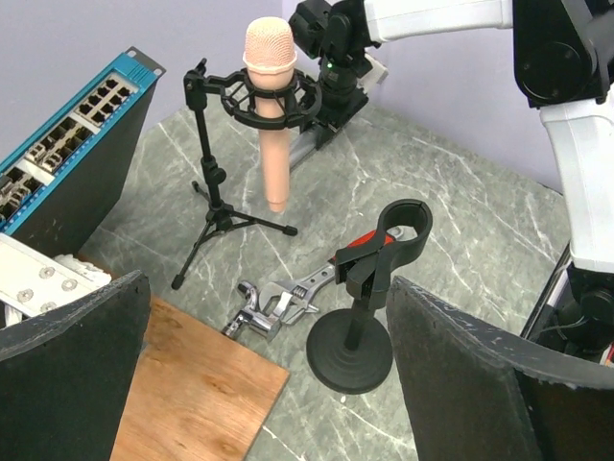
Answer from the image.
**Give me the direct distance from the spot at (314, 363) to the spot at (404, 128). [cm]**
50.1 cm

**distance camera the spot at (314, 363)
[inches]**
20.2 in

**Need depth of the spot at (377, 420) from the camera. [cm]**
48.8 cm

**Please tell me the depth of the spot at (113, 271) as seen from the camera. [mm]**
586 mm

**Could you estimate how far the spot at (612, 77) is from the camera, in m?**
0.392 m

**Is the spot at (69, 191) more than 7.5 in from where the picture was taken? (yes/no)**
Yes

